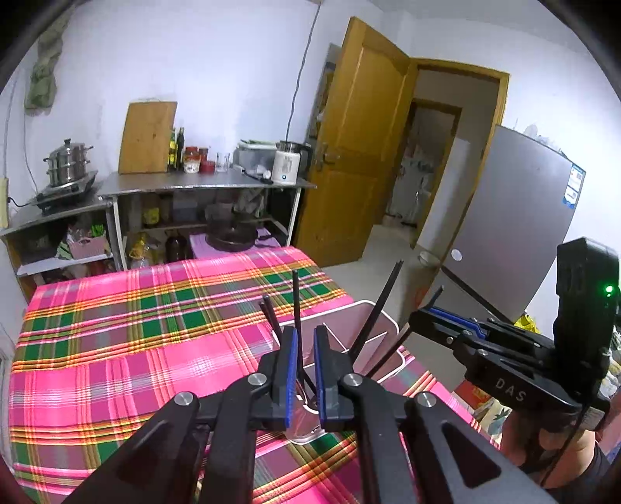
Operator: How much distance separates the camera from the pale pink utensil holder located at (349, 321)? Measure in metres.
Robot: 0.312 m from the camera.
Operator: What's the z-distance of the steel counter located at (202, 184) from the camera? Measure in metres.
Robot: The depth is 1.013 m.
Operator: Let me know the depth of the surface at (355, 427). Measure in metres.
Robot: Its depth is about 0.065 m.
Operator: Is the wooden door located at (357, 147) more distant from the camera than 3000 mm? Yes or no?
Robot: No.
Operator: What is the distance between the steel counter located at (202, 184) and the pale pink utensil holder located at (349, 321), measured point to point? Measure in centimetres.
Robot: ~102.0 cm
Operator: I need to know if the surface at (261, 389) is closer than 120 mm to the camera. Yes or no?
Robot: Yes.
